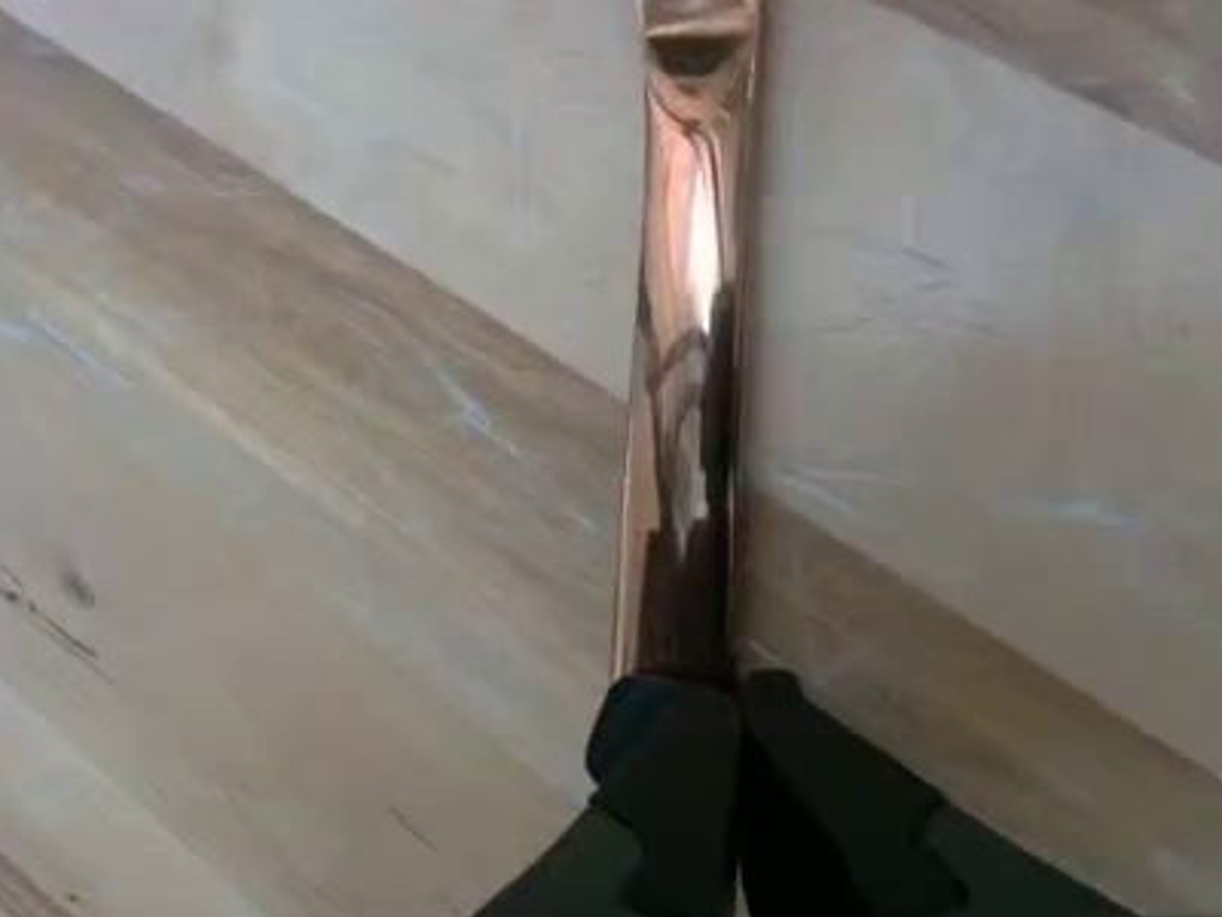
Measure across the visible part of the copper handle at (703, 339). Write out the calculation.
Physical size ~ 1.1 cm
Opposite edges: (635, 336), (742, 341)
Apparent size = sqrt((742 - 635)**2 + (341 - 336)**2) = 107 px
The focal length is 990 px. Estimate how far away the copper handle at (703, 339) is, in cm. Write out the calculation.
Distance from the camera = focal length * physical size / apparent size = 990 * 1.1 / 107 = 10.2 cm
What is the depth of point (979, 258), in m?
0.094
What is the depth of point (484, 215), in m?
0.107
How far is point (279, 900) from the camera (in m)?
0.131
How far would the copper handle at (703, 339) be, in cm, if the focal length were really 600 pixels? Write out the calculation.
Distance from the camera = focal length * physical size / apparent size = 600 * 1.1 / 107 = 6.2 cm
